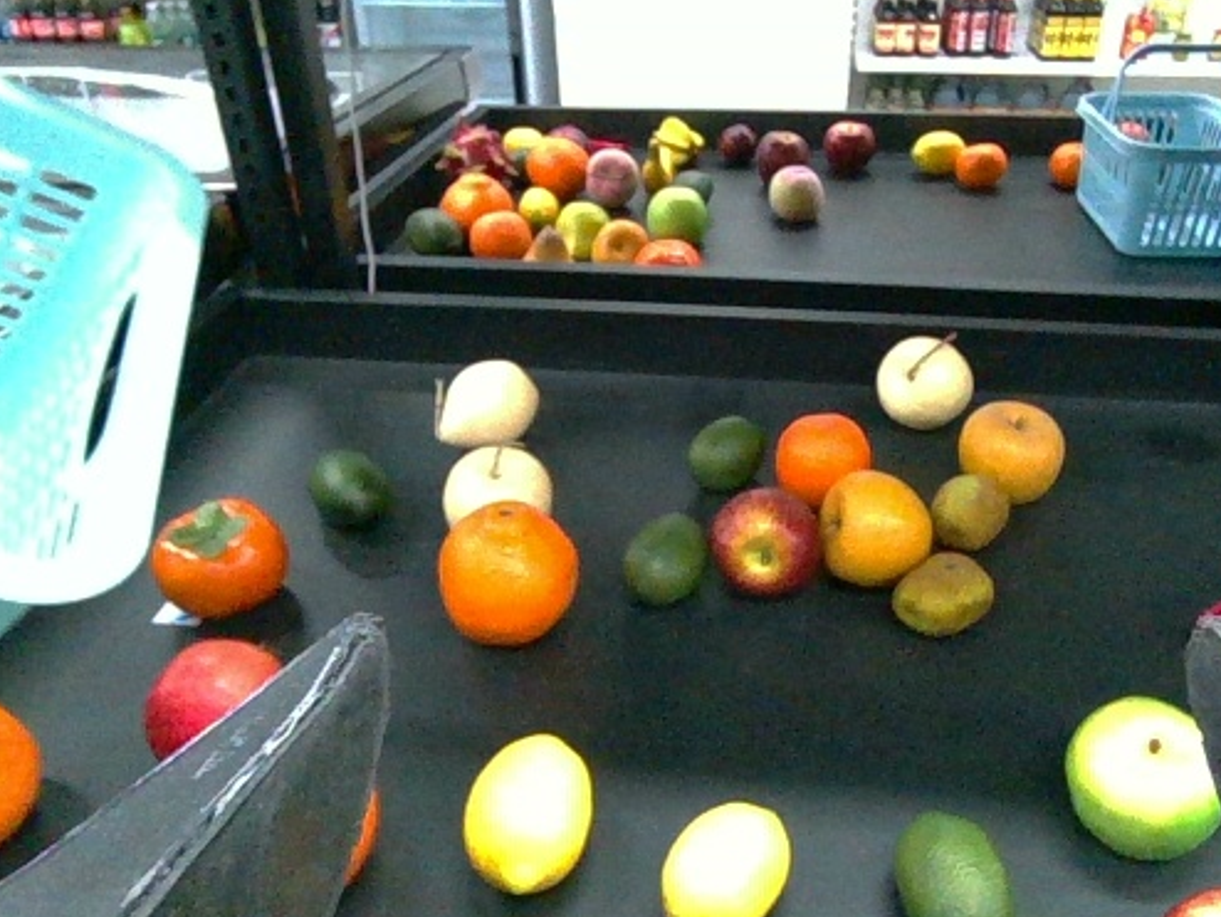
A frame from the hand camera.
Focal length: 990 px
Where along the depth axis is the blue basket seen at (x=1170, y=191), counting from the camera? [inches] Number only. 49.1
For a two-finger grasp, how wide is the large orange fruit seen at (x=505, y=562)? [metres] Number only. 0.093
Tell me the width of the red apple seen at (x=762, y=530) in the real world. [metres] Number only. 0.079
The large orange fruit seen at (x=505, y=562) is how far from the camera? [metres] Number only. 0.655
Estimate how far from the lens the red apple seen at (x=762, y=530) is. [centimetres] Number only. 70.7
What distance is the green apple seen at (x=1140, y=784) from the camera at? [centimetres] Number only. 52.7
